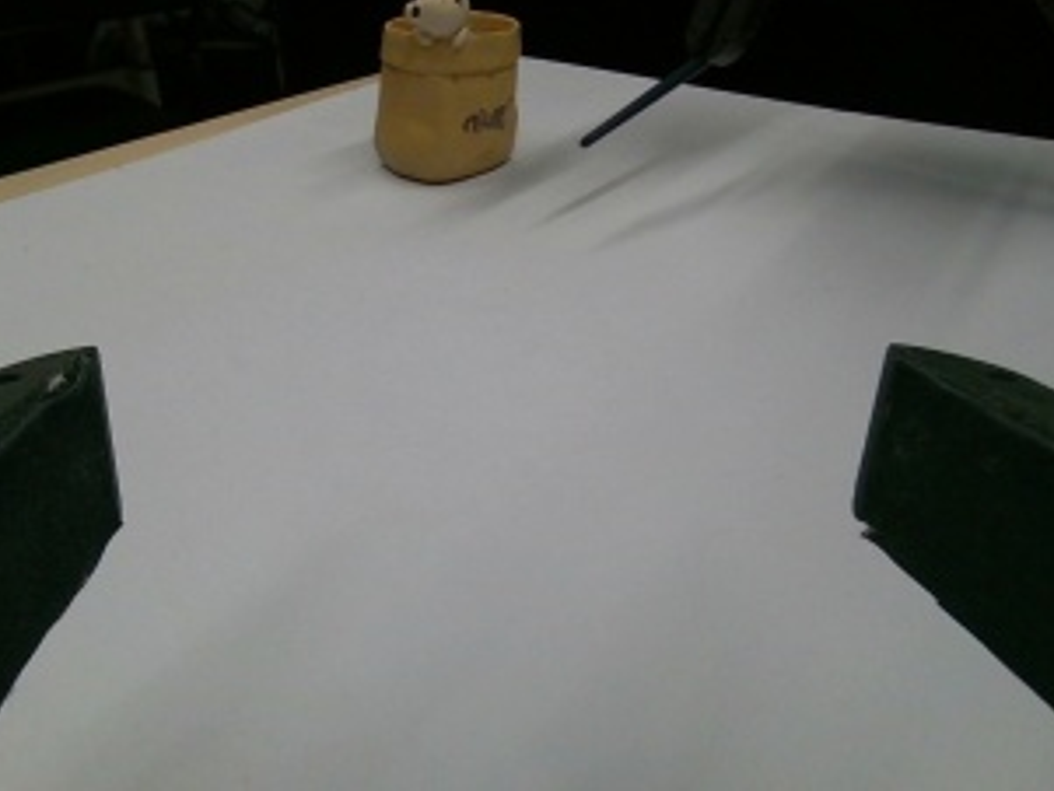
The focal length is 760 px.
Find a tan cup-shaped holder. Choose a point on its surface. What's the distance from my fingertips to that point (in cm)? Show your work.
Where the fingertips would meet: at (502, 385), depth ~ 11.2 cm
Tan cup-shaped holder: at (446, 85), depth ~ 40.1 cm
Ahead = object depth - fingertip depth = 40.1 - 11.2 = 28.9 cm
Right of the fingertips ~ -0.4 cm
Down from the fingertips ~ -15.3 cm
Distance = sqrt(ahead**2 + right**2 + down**2) = sqrt(28.9**2 + (-0.4)**2 + (-15.3)**2) = 32.7 cm
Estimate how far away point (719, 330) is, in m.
0.303
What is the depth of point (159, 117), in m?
1.273
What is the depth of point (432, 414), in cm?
25.9
